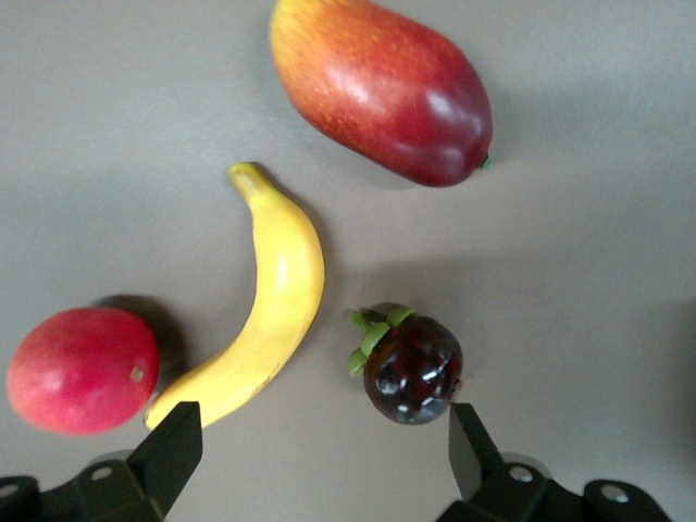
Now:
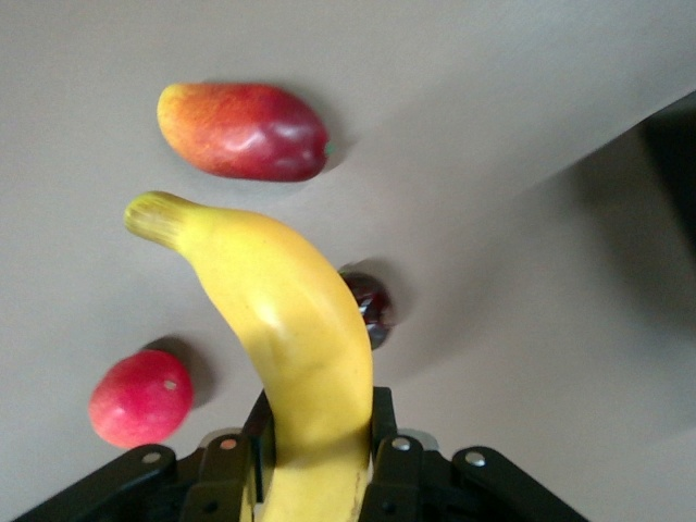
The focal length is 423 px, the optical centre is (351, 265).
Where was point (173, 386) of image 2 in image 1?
[138, 369]
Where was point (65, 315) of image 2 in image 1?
[16, 215]
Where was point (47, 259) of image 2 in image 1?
[19, 132]
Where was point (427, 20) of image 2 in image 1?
[663, 52]
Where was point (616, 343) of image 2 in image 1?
[661, 495]
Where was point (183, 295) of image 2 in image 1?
[191, 253]
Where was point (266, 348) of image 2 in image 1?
moved
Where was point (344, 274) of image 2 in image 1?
[421, 318]
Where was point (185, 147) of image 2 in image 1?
[301, 74]
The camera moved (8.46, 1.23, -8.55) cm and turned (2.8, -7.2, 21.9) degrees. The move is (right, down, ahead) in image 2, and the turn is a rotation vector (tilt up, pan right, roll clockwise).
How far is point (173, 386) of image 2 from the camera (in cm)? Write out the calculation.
In image 1: (138, 369)
Lens distortion: small
Without the rotation = (138, 369) rotated by (-2.8, 7.2, -21.9) degrees = (252, 446)
Shift in x = 252 - 173 = 79 px
Pixels from centre = 252 - 351 = -99 px
Depth = (focal length * move right - pixels from centre * move ahead) / shift = (423 * 8.46 - (-99) * (-8.55)) / 79 = (3578.58 - 846.45) / 79 = 2732.13 / 79 = 34.6 cm
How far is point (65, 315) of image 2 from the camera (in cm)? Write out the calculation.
In image 1: (16, 215)
Lens distortion: small
Without the rotation = (16, 215) rotated by (-2.8, 7.2, -21.9) degrees = (102, 347)
Shift in x = 102 - 65 = 37 px
Pixels from centre = 102 - 351 = -249 px
Depth = (focal length * move right - pixels from centre * move ahead) / shift = (423 * 8.46 - (-249) * (-8.55)) / 37 = (3578.58 - 2128.95) / 37 = 1449.63 / 37 = 39.2 cm
